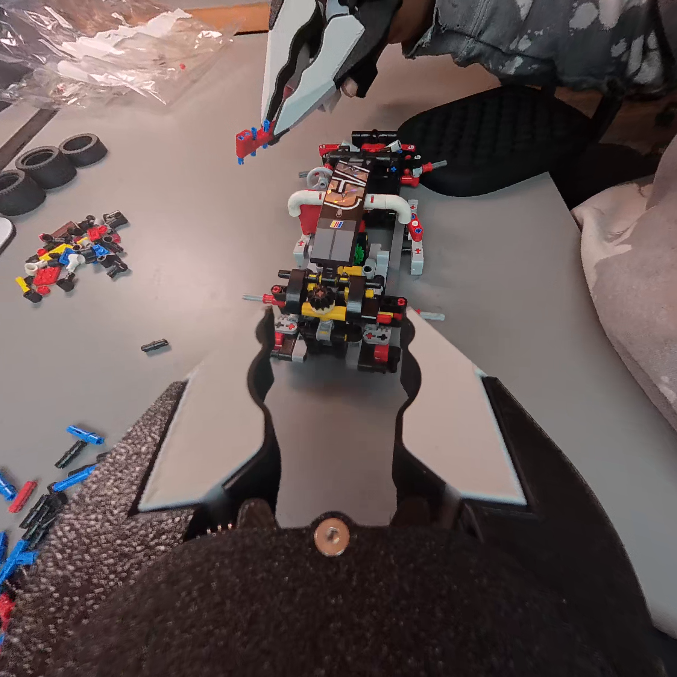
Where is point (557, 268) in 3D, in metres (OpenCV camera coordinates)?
(0.163, -0.052, 0.222)

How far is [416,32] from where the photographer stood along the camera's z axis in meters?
0.28

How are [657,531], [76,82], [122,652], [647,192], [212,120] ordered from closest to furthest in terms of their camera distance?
[122,652], [657,531], [647,192], [212,120], [76,82]

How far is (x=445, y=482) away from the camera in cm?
6.4

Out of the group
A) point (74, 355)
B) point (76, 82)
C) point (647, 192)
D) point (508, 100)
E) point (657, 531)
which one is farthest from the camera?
point (76, 82)

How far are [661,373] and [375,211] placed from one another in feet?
0.64

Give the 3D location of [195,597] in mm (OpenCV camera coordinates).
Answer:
(-21, 38, 45)

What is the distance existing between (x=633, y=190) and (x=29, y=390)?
496 millimetres

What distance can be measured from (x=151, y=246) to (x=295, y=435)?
216 mm

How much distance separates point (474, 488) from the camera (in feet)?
0.20

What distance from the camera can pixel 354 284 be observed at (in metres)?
0.16

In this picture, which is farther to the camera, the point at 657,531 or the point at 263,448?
the point at 657,531

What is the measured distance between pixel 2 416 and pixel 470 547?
28.0 centimetres

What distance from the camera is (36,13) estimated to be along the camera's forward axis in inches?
16.10

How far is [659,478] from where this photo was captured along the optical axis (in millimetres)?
149

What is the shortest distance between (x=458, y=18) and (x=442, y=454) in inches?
14.73

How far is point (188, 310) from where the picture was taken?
0.23 meters

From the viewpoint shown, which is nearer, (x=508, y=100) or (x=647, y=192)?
(x=647, y=192)

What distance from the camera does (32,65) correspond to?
0.42m

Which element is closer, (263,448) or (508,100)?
(263,448)

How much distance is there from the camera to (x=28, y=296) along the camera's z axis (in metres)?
0.24

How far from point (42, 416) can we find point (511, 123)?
1.459 feet

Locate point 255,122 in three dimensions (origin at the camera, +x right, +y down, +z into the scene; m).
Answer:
(-0.099, -0.259, 0.369)
